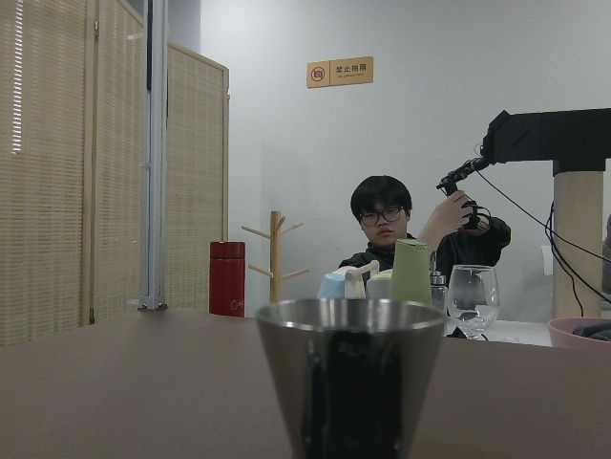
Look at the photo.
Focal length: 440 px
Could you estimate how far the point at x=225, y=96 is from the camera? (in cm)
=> About 193.7 centimeters from the camera.
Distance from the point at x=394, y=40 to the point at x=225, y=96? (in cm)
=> approx 112.4 centimeters
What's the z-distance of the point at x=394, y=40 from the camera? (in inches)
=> Depth: 98.2 inches.
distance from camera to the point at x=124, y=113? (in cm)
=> Roughly 138.0 centimeters.
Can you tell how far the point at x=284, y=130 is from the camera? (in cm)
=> Its depth is about 269.7 centimeters.
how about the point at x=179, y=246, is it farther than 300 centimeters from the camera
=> No.
